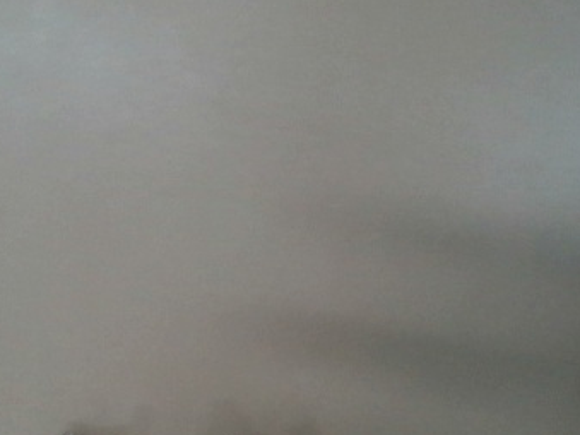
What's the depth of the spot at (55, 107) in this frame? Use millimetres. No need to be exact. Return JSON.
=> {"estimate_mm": 507}
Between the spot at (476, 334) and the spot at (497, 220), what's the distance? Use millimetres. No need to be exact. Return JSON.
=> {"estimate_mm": 94}
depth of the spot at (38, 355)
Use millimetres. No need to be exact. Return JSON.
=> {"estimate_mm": 533}
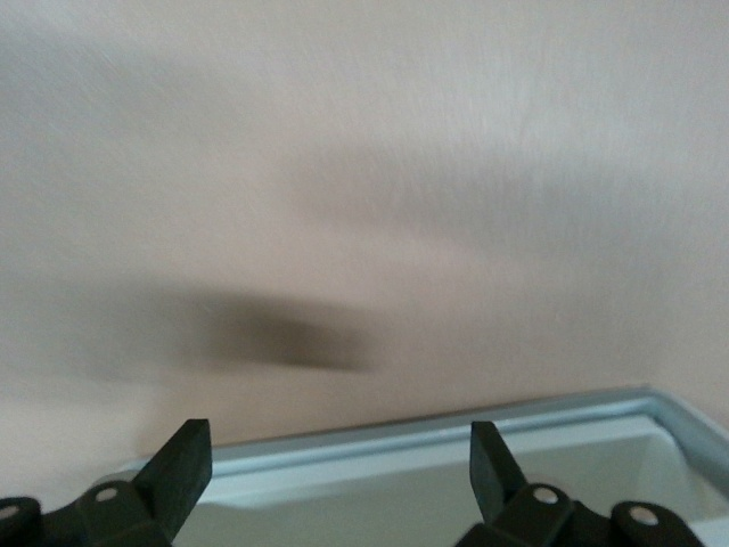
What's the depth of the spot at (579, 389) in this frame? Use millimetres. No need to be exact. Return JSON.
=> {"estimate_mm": 238}
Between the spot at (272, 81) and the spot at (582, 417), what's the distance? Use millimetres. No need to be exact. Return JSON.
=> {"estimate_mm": 216}
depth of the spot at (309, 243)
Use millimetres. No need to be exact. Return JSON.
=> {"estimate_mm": 185}
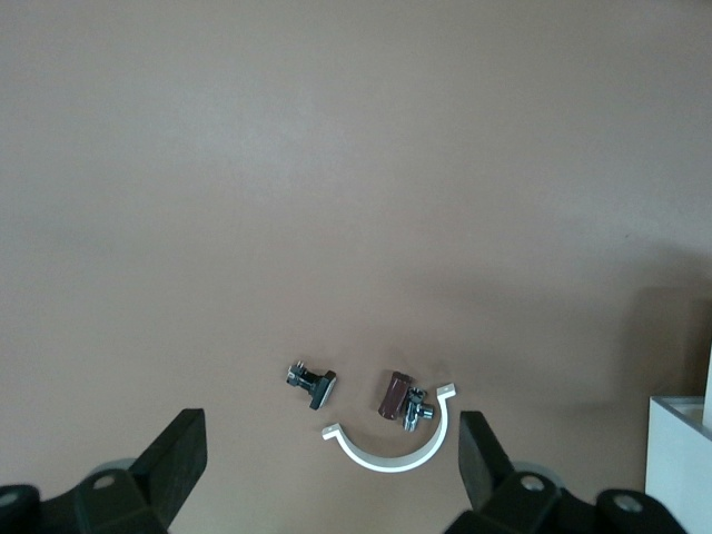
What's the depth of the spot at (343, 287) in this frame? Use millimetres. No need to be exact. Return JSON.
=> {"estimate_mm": 602}
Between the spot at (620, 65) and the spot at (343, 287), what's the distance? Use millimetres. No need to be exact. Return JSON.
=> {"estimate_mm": 454}
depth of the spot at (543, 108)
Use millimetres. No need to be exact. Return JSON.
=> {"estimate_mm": 550}
